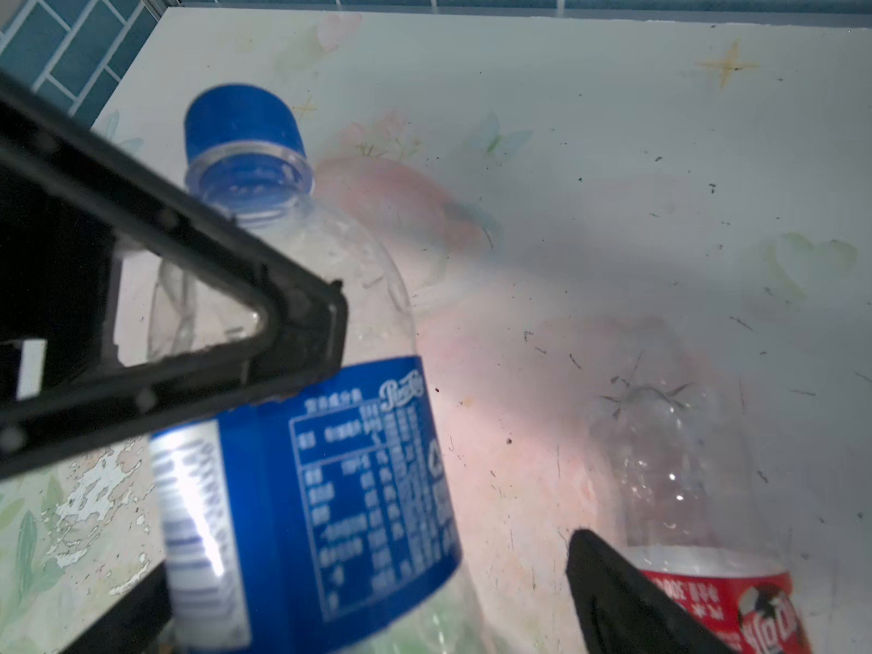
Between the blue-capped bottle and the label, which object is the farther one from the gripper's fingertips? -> the label
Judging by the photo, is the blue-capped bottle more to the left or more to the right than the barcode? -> right
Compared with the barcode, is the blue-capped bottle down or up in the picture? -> up
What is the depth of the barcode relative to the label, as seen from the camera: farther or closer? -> closer
